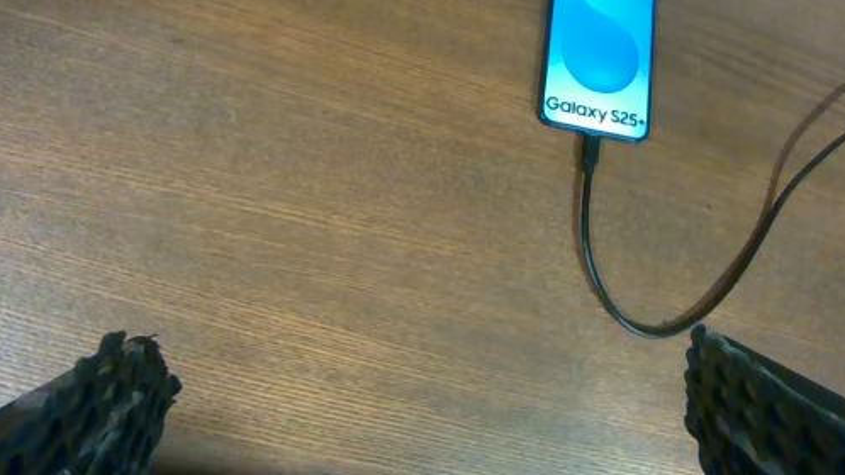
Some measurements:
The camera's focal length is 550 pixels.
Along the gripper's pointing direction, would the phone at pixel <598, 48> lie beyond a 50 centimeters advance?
no
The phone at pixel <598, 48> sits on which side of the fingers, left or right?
right
